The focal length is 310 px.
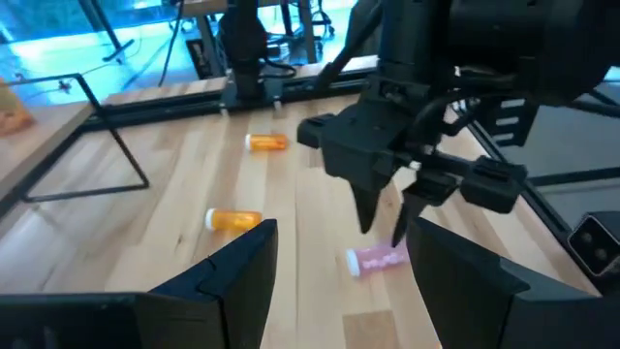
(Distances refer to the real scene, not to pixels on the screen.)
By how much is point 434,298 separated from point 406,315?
0.225m

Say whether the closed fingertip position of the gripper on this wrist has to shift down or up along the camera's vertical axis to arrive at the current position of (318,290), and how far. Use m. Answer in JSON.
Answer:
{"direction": "down", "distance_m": 0.095}

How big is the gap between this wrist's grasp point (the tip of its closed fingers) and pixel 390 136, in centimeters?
10.1

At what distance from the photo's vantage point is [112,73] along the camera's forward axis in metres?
3.208

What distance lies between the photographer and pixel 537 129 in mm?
1855

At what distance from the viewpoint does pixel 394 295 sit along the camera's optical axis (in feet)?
0.993

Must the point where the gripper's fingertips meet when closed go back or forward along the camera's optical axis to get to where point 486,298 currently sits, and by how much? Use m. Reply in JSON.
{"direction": "back", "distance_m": 0.045}

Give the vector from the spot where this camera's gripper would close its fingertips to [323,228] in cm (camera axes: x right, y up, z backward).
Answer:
(0.2, -4.2, -26.8)

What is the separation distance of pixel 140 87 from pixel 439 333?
328.0 centimetres

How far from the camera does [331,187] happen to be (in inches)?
16.94

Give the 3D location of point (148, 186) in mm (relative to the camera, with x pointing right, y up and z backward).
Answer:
(-253, -14, -481)

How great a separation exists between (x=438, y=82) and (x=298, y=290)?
231 mm

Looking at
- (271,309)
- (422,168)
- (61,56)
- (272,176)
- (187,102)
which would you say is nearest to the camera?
(422,168)

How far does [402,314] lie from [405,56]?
0.728 feet

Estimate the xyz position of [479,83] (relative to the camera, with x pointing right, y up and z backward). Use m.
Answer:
(0.100, 0.056, -0.187)

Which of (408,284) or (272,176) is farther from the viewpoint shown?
(272,176)

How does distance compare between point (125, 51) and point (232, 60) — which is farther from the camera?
point (125, 51)

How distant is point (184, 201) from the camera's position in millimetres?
446

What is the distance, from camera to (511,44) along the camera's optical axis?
15.7 cm

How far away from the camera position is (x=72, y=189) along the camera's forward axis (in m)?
0.501

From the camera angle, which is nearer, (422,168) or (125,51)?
(422,168)

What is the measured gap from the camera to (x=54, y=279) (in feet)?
1.204

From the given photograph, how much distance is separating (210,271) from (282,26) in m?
3.317

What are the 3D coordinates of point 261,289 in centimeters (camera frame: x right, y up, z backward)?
(-1.4, -3.0, -8.4)

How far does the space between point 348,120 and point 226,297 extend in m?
0.170

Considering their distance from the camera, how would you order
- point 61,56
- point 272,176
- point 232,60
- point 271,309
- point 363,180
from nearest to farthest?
point 363,180 < point 271,309 < point 272,176 < point 232,60 < point 61,56

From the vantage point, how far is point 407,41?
0.208 meters
